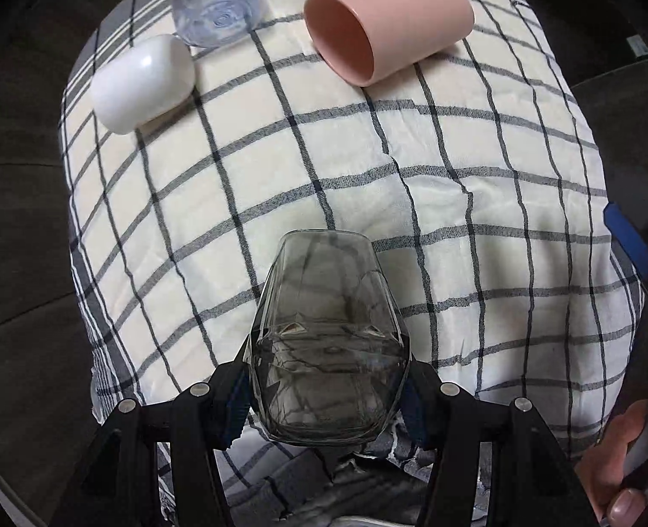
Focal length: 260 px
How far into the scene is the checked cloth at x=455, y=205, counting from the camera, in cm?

16.5 centimetres

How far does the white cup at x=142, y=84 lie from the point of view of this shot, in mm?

108 millimetres

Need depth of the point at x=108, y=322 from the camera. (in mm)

193 millimetres

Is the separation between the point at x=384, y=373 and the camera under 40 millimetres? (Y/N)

N

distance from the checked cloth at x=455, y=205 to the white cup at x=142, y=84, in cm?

22.7 centimetres

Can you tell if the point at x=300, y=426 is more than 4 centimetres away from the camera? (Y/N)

Y

